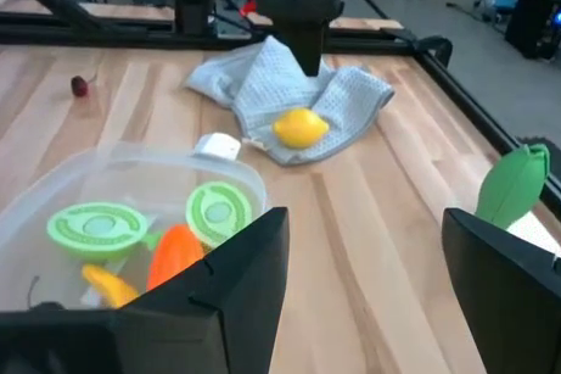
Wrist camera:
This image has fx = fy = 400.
| L/R offset from the gripper to the small green lime-like fruit @ <95, 229> (inches; count left as positive) | 7.2 |
| required fingertip move to reach the tupperware (inches; positive means left and up and forward) | 8.4, -4.0, 4.5 |
| forward reach from the fingertips to the yellow lemon @ <301, 128> (inches) | 12.3 |
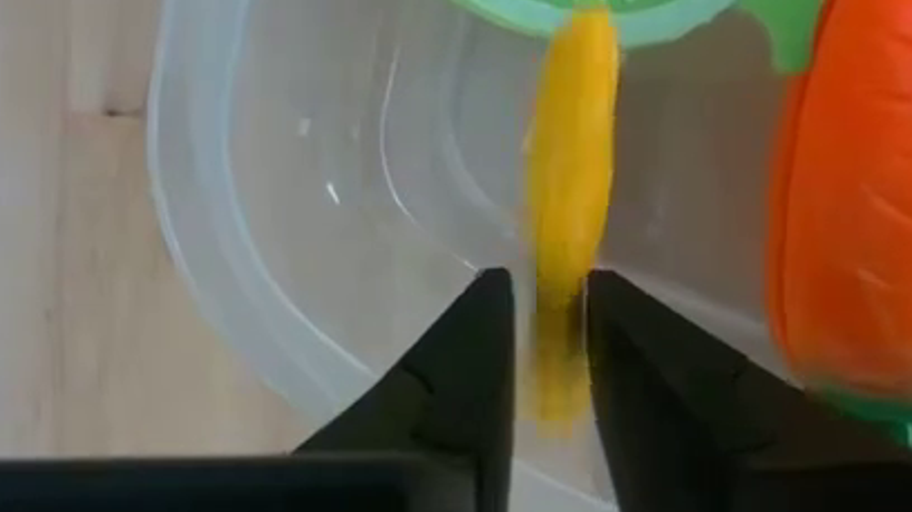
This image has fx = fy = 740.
| L/R offset from the gripper to the carrot @ <910, 209> (inches; use signs: + is left) | -1.8 |
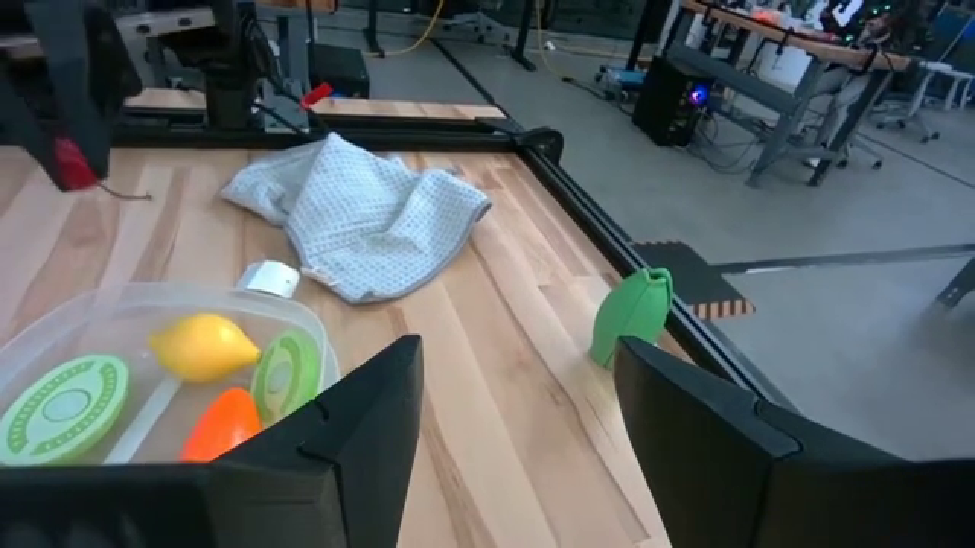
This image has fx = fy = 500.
| L/R offset from the gripper to the yellow lemon (inches; use signs: + is left) | 7.1 |
